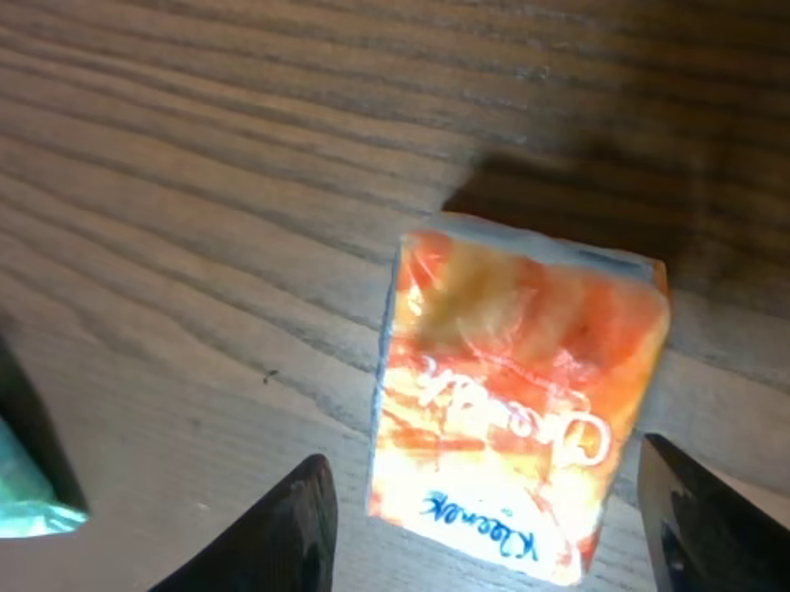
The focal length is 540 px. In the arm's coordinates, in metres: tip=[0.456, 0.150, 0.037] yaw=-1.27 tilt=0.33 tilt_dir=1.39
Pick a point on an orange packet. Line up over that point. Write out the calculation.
Orange packet: pixel (527, 323)
Where the gripper would land: (486, 454)
Gap right in the picture ≈ 0.007 m
Gap up in the picture ≈ 0.027 m
Picture right, in the arm's axes = (cos(yaw), sin(yaw)) = (cos(-1.27), sin(-1.27)) = (0.296, -0.955)
Picture up, in the arm's axes = (-sin(yaw), cos(yaw)) = (0.955, 0.296)
Move = gap right × picture right + gap up × picture up = 0.007 × (0.296, -0.955) + 0.027 × (0.955, 0.296) = (0.028, 0.001) m
Goal = tip + move = (0.456, 0.150) + (0.028, 0.001) = (0.484, 0.151) m
Length of the move = √(0.028² + 0.001²) = 0.028 m
Lined up to begin with (within 0.02 m)? 0.028 ≥ 0.02, so no
